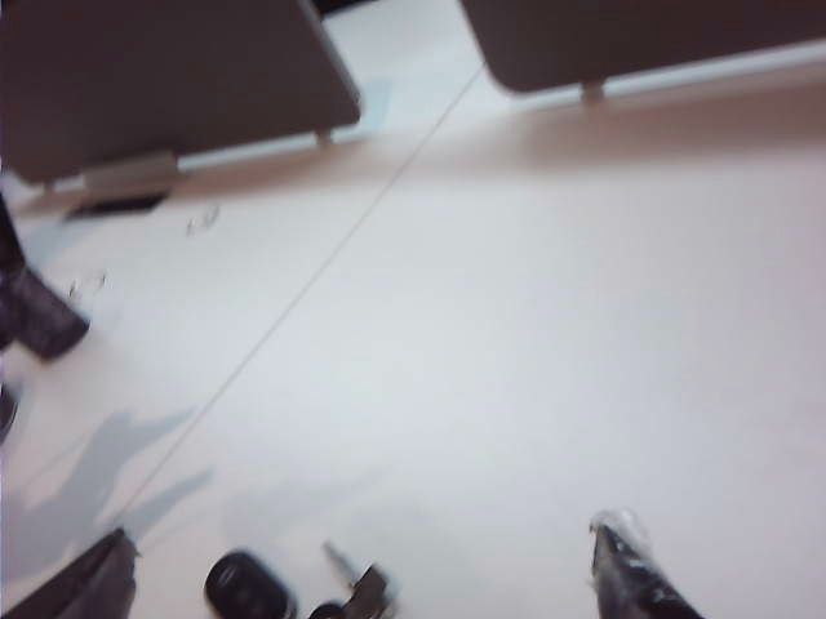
1. Distance from the end of the fingers to the fob near column 248, row 587, please. Use cm.
About 28.1 centimeters straight-line.
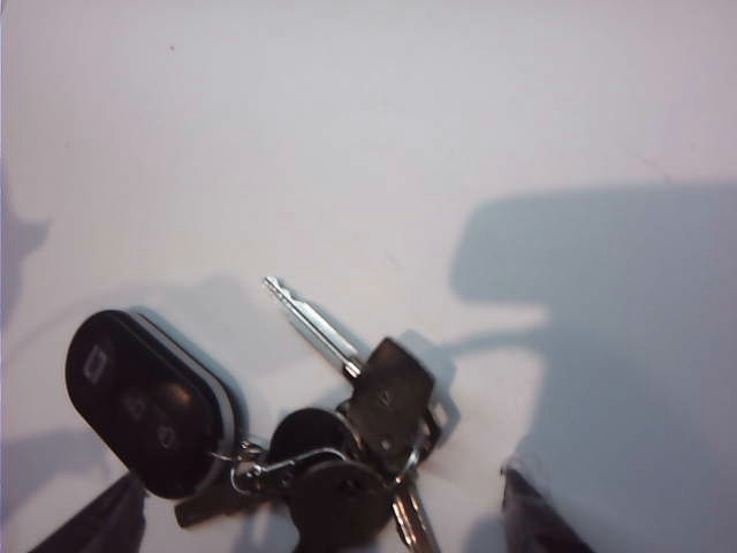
2. Distance from the end of the fingers to the fob near column 144, row 403, please. Use cm.
About 7.8 centimeters straight-line.
